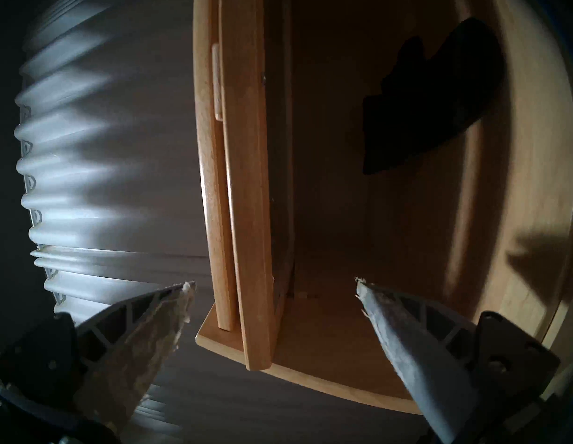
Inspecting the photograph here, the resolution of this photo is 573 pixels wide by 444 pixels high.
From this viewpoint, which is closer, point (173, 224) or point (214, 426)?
point (173, 224)

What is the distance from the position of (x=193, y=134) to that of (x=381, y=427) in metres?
1.996

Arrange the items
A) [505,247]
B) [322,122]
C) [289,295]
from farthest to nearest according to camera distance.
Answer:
[322,122]
[289,295]
[505,247]

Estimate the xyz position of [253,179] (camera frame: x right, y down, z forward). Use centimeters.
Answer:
(-1.8, -2.4, 12.6)

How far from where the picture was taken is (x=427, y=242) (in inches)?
9.24

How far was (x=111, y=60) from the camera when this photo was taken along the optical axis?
870 mm

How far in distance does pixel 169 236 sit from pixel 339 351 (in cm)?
106.9

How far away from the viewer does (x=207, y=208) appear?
17.1 cm

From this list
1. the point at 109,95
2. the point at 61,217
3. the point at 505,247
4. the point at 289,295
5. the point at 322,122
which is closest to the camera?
the point at 505,247

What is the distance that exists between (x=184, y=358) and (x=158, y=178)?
3.348 feet

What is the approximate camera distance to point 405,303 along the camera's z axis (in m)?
0.084

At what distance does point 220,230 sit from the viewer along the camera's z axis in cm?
17.1

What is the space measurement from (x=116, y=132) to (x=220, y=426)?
1.935m

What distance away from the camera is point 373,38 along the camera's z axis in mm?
350

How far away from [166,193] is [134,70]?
0.587 metres

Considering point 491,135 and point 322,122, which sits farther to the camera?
point 322,122

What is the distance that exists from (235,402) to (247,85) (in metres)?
1.681

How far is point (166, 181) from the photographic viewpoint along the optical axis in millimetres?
1002

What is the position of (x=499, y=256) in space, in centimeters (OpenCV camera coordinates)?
(14.5, 2.3, 13.3)

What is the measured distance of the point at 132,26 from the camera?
2.664ft

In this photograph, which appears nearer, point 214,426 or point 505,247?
point 505,247

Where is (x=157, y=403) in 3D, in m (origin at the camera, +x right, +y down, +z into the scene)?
(-0.929, 1.318, 1.373)

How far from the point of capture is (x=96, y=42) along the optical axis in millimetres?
846
